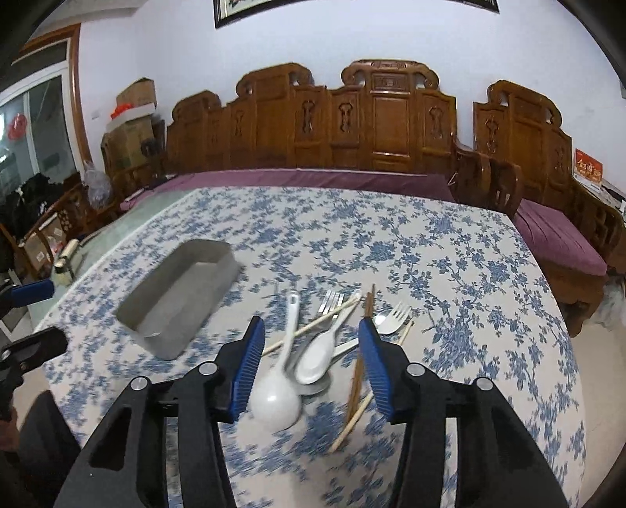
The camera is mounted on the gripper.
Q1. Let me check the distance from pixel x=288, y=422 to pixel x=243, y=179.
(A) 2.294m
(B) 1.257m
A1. (B)

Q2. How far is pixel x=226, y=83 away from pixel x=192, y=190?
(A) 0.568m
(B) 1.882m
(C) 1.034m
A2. (C)

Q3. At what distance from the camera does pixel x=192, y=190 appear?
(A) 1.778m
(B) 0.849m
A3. (B)

